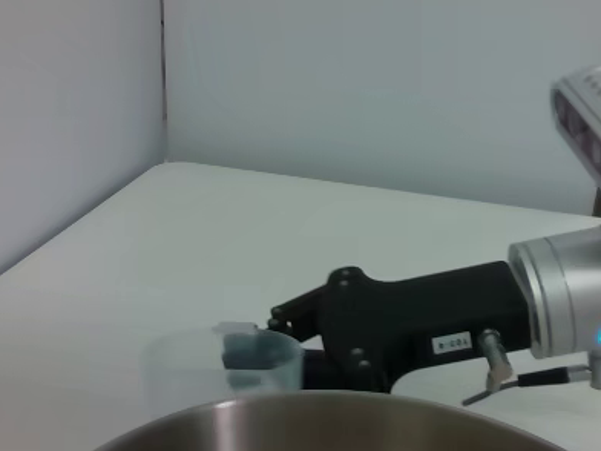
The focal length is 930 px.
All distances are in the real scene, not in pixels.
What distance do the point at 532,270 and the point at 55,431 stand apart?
0.835 feet

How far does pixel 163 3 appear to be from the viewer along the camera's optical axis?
0.844m

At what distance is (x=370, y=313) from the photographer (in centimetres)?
44.2

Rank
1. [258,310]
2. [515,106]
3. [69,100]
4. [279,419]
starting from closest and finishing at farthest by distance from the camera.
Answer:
[279,419] < [258,310] < [69,100] < [515,106]

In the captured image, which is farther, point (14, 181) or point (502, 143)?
point (502, 143)

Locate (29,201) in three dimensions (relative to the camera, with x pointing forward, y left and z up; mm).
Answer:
(674, 196, 17)

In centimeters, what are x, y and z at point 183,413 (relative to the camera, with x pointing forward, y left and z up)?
(34.8, 4.4, -7.1)

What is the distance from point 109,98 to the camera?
77.2cm

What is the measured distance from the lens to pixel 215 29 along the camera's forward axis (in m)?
0.840

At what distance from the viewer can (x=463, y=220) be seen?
0.768 metres

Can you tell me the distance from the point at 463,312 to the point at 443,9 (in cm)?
40.5

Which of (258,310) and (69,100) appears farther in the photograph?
(69,100)

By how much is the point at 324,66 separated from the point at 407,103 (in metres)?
0.079

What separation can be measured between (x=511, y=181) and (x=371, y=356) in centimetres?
42.6

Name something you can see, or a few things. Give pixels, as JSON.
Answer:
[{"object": "cup", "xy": [197, 367]}]

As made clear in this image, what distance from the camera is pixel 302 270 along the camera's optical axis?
0.670m

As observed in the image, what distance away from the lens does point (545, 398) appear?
529mm

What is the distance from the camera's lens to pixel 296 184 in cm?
83.2
